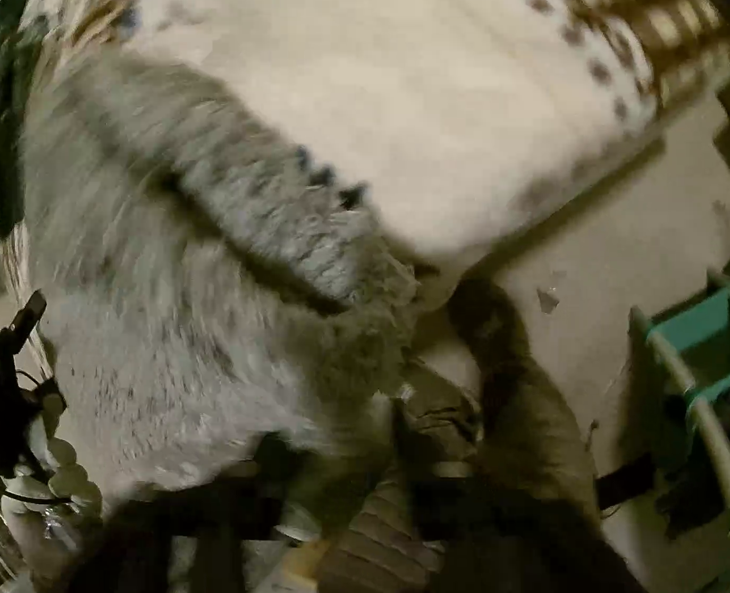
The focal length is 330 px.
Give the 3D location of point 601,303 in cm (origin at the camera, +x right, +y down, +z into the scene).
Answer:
(41.4, 0.1, 45.6)

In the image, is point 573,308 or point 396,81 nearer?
point 396,81

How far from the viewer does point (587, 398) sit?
0.512m

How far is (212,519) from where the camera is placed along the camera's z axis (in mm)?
62

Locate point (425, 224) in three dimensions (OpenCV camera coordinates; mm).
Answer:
(31, -37, 163)

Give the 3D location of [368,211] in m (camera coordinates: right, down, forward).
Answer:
(0.002, -0.044, 0.166)

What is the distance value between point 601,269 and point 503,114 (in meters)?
0.463

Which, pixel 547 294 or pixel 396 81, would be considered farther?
pixel 547 294

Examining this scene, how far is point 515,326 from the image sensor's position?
542 millimetres

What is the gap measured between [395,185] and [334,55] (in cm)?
7.9

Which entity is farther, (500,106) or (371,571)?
(371,571)

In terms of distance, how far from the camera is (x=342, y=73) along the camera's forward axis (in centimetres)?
13.7

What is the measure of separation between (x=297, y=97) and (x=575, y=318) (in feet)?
1.797

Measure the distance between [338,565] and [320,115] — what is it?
1.497 ft

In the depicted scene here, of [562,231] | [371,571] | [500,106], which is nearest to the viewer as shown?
[500,106]

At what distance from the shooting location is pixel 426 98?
0.132 meters

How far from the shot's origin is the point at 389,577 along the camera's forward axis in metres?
0.278

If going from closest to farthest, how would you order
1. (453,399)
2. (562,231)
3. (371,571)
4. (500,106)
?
(500,106), (371,571), (562,231), (453,399)

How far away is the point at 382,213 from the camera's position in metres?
0.165

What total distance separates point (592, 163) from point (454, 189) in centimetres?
8.0

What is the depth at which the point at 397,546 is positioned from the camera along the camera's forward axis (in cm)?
32.9

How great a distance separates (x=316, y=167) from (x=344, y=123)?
2.9 centimetres

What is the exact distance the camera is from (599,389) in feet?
1.633
